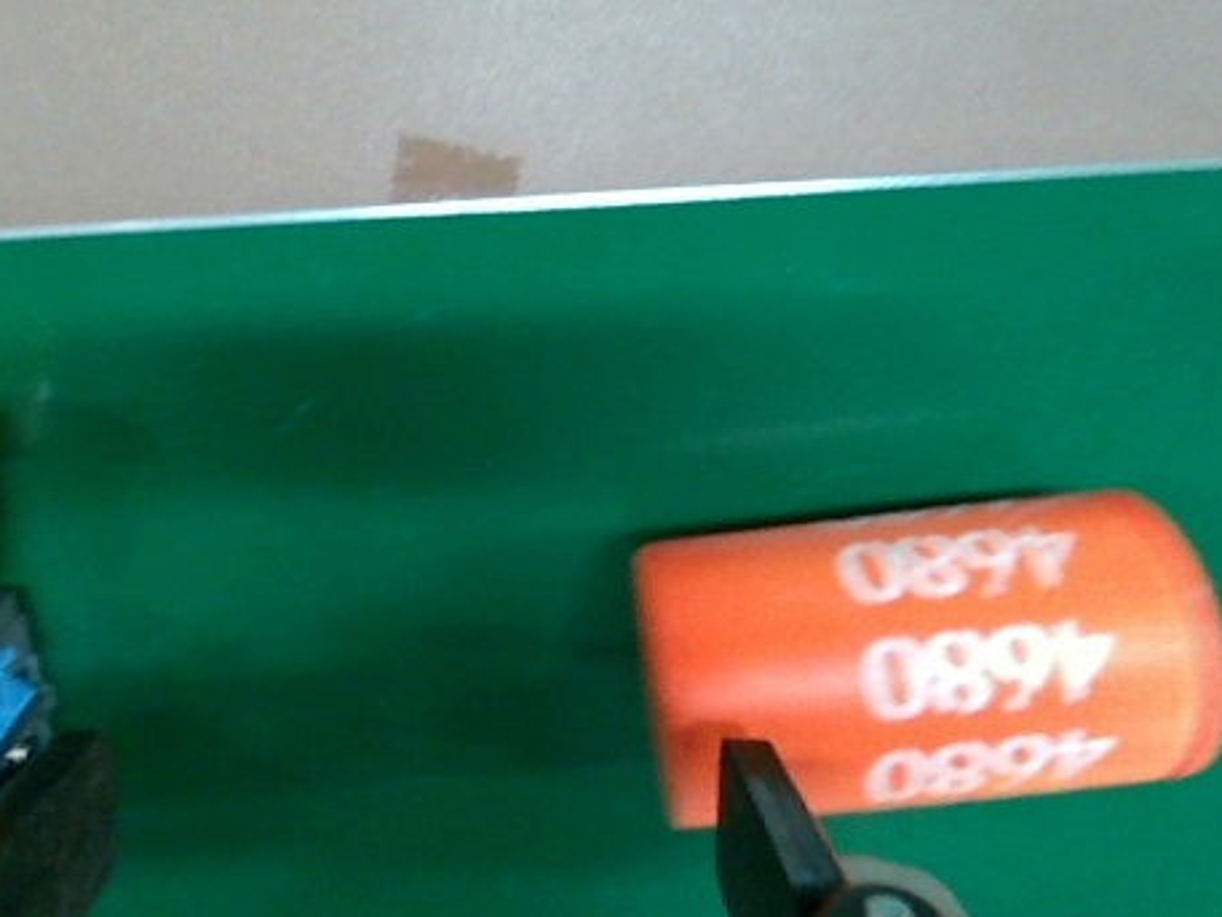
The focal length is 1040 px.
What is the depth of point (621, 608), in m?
0.19
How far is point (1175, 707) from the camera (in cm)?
15.4
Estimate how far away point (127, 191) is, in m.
0.24
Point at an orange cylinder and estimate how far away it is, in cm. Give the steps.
Position in the image: (931, 653)
Edges: (920, 511), (951, 801)
Size in the image = √((951 - 920)² + (801 - 511)²) = 292 px
True size ≈ 4.6 cm
Distance from the camera = focal length · true size / size in the image = 1040 · 4.6 / 292 = 16.4 cm
